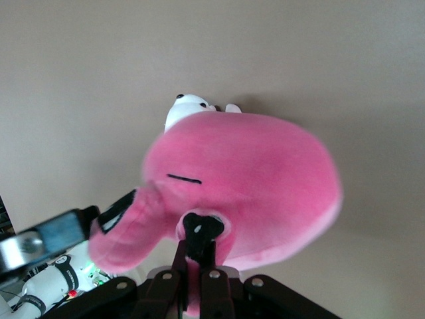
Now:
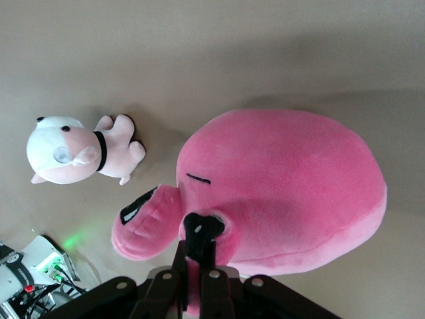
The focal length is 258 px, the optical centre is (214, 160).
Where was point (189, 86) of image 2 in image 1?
[313, 75]
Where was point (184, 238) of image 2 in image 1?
on the gripper
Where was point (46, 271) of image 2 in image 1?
[91, 275]
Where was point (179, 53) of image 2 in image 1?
[309, 46]
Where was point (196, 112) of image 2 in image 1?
[315, 99]
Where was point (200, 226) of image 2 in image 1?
moved
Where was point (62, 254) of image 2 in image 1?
hidden
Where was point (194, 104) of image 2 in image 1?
[315, 91]
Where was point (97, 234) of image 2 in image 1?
hidden
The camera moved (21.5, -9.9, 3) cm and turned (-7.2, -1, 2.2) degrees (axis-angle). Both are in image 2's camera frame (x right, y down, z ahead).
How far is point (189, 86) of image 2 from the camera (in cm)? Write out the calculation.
Same point in image 1: (313, 75)
Lens distortion: small
Without the rotation = (313, 75) rotated by (7.2, 1, -2.2) degrees = (319, 32)
Shift in x = 319 - 189 = 130 px
Pixels from centre = 319 - 214 = 105 px
Depth = (focal length * move right - pixels from centre * move ahead) / shift = (258 * 21.5 - 105 * 3) / 130 = (5547 - 315) / 130 = 5232 / 130 = 40.2 cm
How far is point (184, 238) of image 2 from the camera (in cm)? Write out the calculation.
Same point in image 1: it moves with the camera, so can't triangulate
Depth by eye: about 15.1 cm
